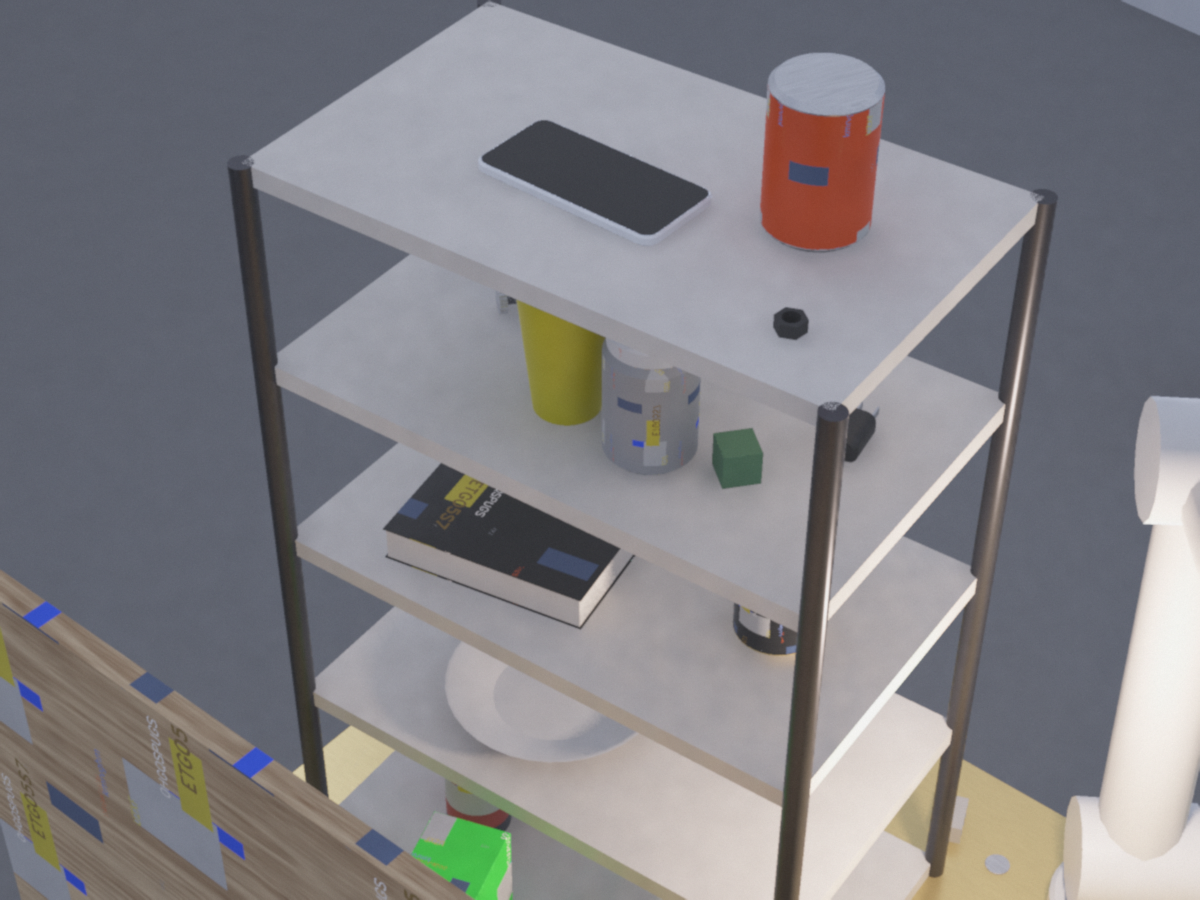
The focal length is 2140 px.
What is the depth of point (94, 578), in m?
3.28
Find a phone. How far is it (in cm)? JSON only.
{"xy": [596, 182], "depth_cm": 144.2}
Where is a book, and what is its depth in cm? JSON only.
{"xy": [503, 548], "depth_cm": 164.4}
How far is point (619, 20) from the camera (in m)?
4.62
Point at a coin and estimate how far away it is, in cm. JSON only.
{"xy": [997, 864], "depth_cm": 190.8}
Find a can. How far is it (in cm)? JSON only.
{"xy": [821, 151], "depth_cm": 134.0}
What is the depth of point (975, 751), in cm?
301.8
